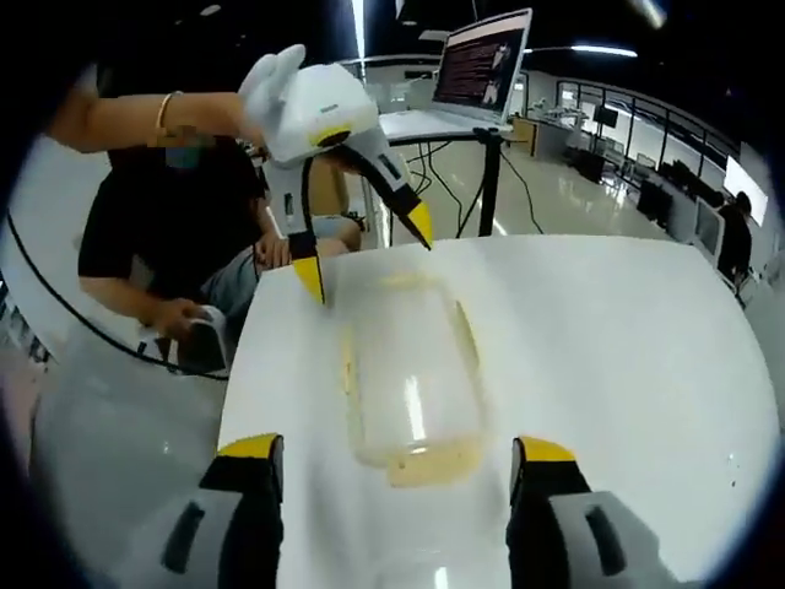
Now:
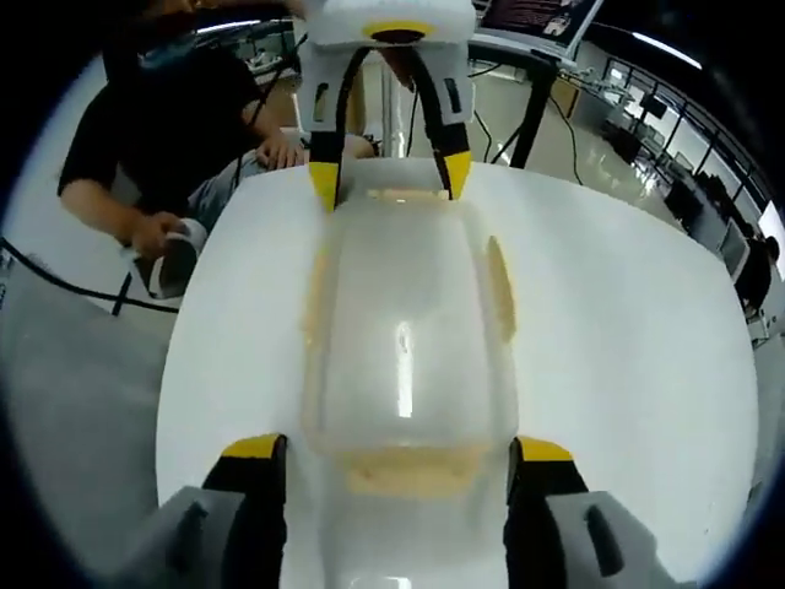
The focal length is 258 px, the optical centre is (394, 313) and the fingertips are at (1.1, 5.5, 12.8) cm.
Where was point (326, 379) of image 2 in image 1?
[363, 418]
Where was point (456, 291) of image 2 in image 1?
[438, 343]
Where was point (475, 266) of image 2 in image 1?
[451, 326]
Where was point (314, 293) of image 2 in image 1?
[344, 363]
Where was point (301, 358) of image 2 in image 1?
[344, 410]
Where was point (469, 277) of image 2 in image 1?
[445, 332]
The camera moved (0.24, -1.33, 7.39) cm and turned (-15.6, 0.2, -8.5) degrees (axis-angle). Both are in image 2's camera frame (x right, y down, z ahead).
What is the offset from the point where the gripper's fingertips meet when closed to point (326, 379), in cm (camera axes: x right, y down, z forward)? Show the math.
Same point in image 1: (363, 418)
Lens distortion: too large to triangulate
Estimated depth ≈ 13.4 cm
Right of the camera ≈ -3.7 cm
Down from the camera ≈ 3.6 cm
Offset = (right, down, depth) − fingertips = (-3.7, 3.6, 13.4) − (1.1, 5.5, 12.8) = (-4.8, -1.9, 0.6) cm
If I closed now, would that point be between the fingertips? no
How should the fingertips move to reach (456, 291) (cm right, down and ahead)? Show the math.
Same point in image 1: (438, 343)
Lens distortion: too large to triangulate
Estimated depth ≈ 16.0 cm
Right of the camera ≈ 4.0 cm
Down from the camera ≈ -1.4 cm
Offset = (right, down, depth) − fingertips = (4.0, -1.4, 16.0) − (1.1, 5.5, 12.8) = (2.9, -6.9, 3.2) cm
If I closed now, would that point be between the fingertips? no
